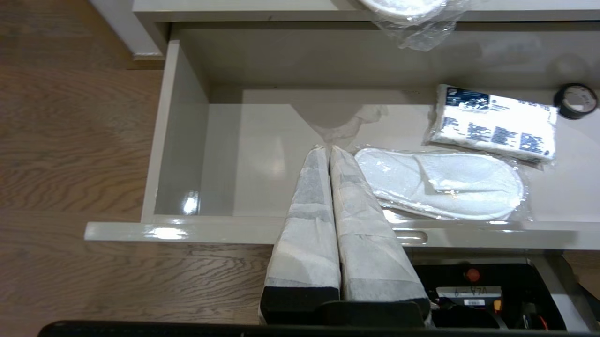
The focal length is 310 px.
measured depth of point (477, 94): 516 millimetres
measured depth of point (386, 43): 439 millimetres
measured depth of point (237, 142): 549 millimetres
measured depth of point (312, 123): 561 millimetres
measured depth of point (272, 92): 578 millimetres
